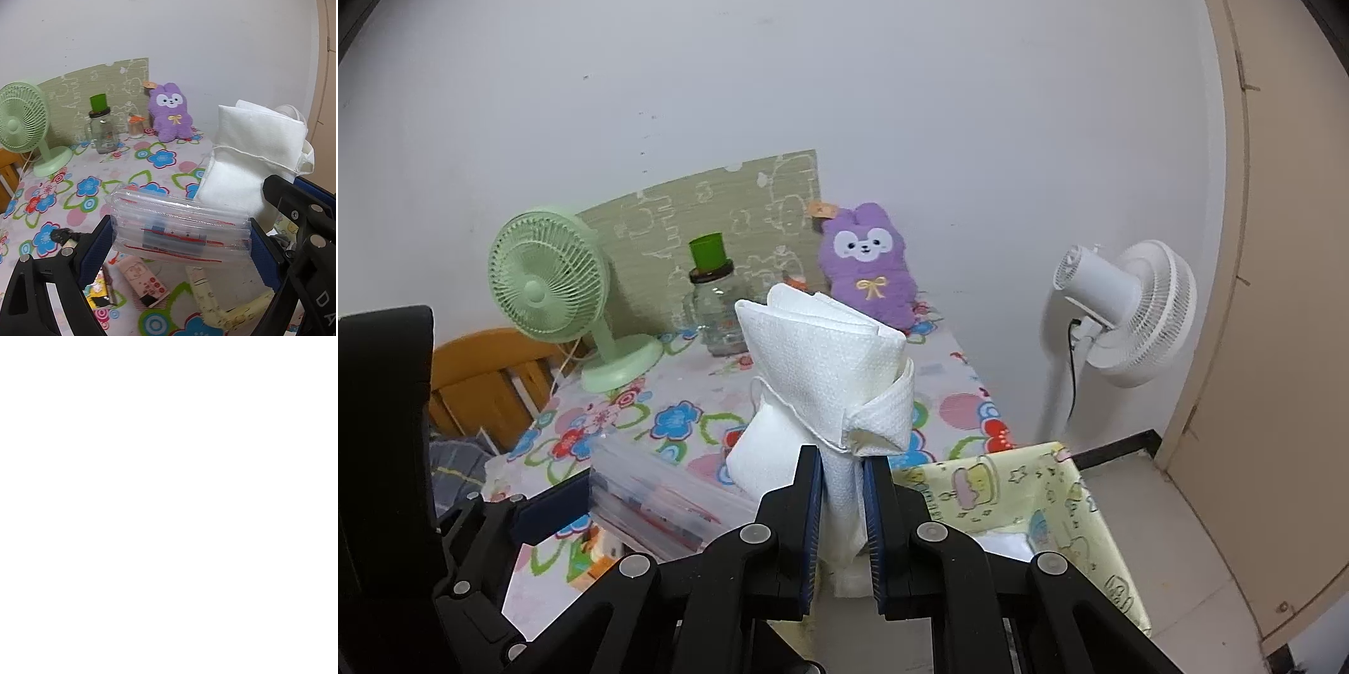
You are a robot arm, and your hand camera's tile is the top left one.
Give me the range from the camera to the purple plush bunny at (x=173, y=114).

About 52.6 cm.

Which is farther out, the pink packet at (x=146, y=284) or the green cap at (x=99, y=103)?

The green cap.

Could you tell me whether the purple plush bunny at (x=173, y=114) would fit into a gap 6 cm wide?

No.

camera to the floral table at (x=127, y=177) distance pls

About 41.7 cm.

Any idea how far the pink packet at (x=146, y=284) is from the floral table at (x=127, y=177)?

About 27.2 cm.

